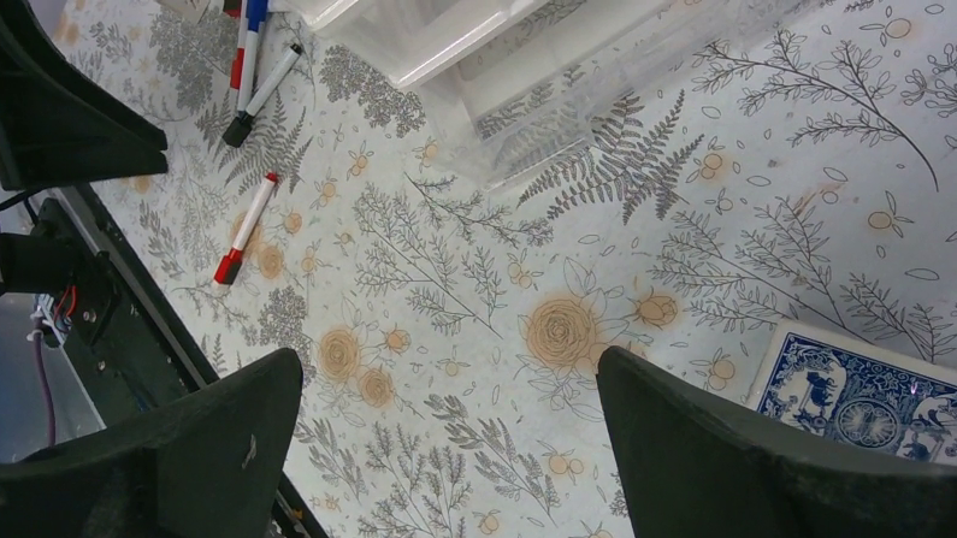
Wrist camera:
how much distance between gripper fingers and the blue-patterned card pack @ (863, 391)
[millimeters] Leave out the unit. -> 197
